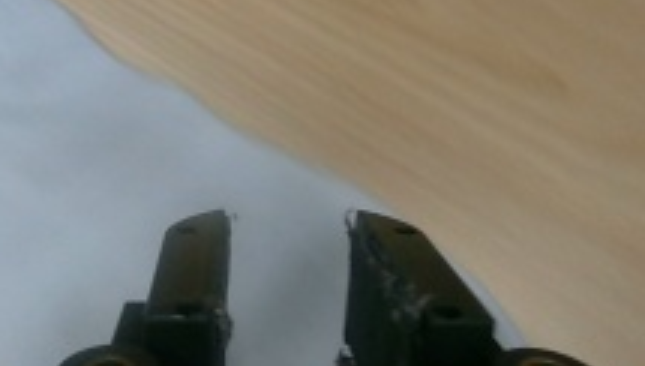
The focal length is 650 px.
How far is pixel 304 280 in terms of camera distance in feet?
0.51

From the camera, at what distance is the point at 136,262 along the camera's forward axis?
148 millimetres

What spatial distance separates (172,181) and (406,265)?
85 mm

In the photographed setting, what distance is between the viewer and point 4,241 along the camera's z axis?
142 mm

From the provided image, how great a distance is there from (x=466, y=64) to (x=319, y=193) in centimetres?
5.7

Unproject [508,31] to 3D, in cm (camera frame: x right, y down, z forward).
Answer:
(5.0, -4.2, 19.5)

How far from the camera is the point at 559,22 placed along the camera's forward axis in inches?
7.89

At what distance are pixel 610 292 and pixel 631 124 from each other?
49 millimetres

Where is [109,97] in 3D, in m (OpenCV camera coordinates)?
(-0.054, -0.022, 0.161)

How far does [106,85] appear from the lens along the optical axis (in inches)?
6.37

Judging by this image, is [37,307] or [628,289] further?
[628,289]

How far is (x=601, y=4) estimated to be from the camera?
0.676ft

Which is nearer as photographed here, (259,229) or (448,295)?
(448,295)

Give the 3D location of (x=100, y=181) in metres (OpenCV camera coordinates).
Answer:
(-0.054, 0.000, 0.153)

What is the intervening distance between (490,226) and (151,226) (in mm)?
85

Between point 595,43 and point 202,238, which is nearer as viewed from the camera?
point 202,238

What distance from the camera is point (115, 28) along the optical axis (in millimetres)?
168

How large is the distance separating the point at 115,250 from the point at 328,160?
58 millimetres

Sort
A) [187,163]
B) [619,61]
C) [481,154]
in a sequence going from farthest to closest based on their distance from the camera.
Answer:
1. [619,61]
2. [481,154]
3. [187,163]

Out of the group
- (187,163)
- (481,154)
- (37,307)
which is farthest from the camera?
(481,154)

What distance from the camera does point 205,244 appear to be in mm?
91

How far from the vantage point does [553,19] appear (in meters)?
0.20
